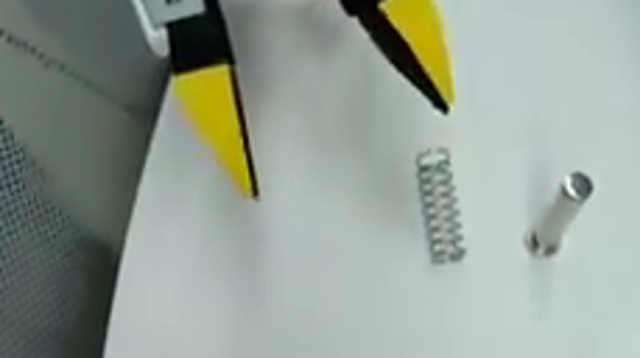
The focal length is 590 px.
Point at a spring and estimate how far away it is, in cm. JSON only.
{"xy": [442, 213], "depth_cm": 27.2}
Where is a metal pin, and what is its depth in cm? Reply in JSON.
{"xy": [546, 239], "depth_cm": 25.3}
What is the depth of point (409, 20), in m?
0.213
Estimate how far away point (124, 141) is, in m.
0.311
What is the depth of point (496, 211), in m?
0.275
